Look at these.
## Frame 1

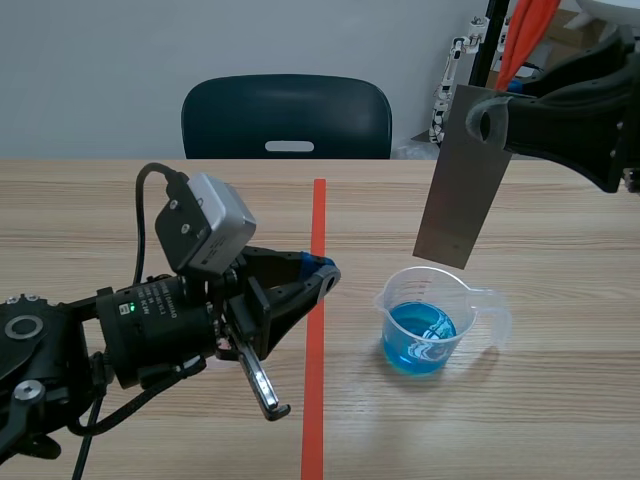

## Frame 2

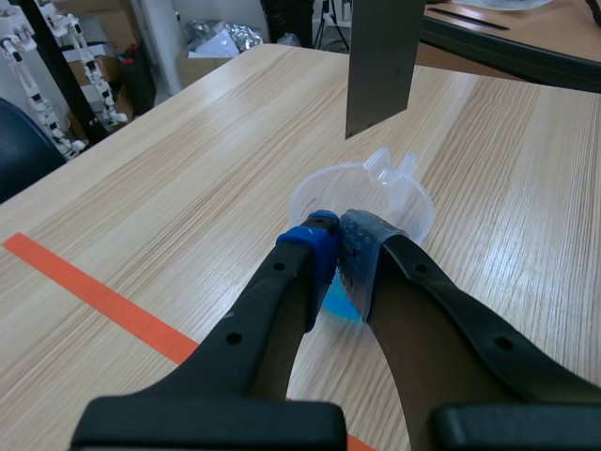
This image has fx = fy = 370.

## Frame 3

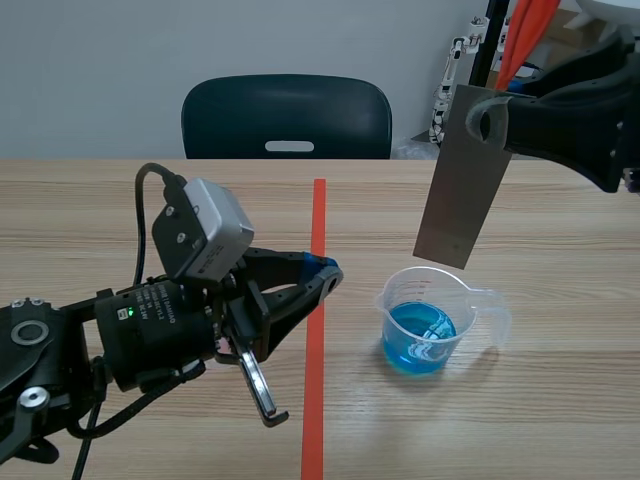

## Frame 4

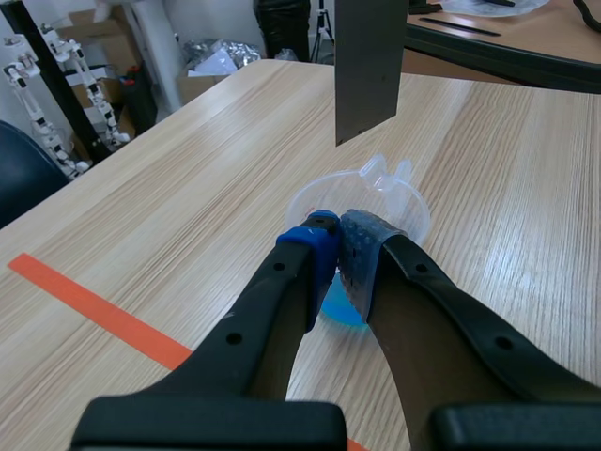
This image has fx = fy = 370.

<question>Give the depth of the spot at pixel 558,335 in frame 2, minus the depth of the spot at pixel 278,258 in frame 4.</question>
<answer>18 cm</answer>
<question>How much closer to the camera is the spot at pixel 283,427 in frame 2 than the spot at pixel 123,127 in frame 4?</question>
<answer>197 cm</answer>
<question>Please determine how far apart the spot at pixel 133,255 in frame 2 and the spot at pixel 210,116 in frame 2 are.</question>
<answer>around 25 cm</answer>
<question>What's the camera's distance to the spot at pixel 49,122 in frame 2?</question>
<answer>around 158 cm</answer>
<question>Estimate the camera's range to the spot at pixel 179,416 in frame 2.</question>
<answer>around 4 cm</answer>
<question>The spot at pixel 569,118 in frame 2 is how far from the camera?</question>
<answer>around 45 cm</answer>
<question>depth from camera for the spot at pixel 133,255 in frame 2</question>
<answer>around 34 cm</answer>
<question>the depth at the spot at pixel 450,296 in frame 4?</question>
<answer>around 7 cm</answer>
